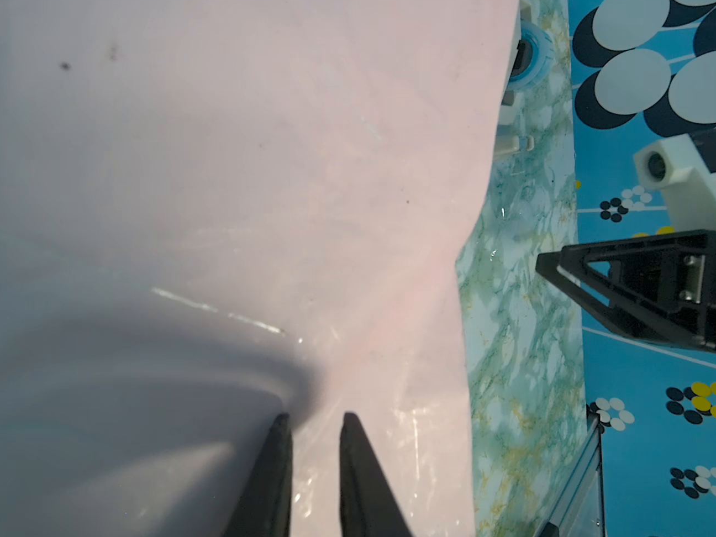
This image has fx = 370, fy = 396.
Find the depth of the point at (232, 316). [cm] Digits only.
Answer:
8.3
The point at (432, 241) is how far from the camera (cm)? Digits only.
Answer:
11.7
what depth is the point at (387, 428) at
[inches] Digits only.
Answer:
4.9
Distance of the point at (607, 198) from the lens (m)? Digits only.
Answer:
0.563
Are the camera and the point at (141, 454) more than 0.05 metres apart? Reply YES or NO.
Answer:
YES
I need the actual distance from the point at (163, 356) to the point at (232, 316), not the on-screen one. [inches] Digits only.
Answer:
0.6
